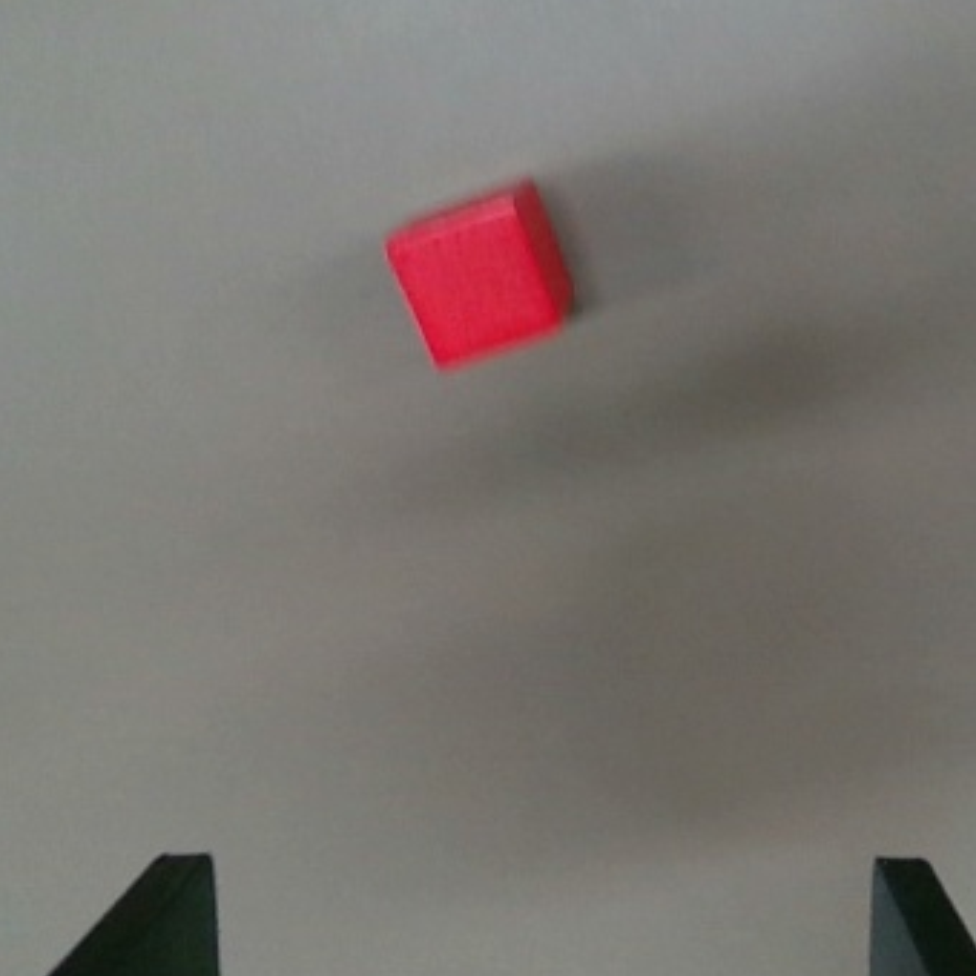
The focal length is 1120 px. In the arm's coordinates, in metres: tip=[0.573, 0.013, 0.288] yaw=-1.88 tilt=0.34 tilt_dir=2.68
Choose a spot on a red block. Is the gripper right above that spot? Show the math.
Red block: pixel (475, 277)
Spot straight below the gripper: (628, 313)
Offset right in the picture ≈ -0.051 m
Offset up in the picture ≈ 0.027 m
Picture right, in the arm's axes = (cos(yaw), sin(yaw)) = (cos(-1.88), sin(-1.88)) = (-0.304, -0.953)
Picture up, in the arm's axes = (-sin(yaw), cos(yaw)) = (0.953, -0.304)
Move = offset right · picture right + offset up · picture up = -0.051 · (-0.304, -0.953) + 0.027 · (0.953, -0.304) = (0.041, 0.040) m
Goal = tip + move = (0.573, 0.013) + (0.041, 0.040) = (0.614, 0.053) m
Distance to move = √(0.041² + 0.040²) = 0.057 m
Lined up (within 0.02 m)? 0.057 ≥ 0.02, so no
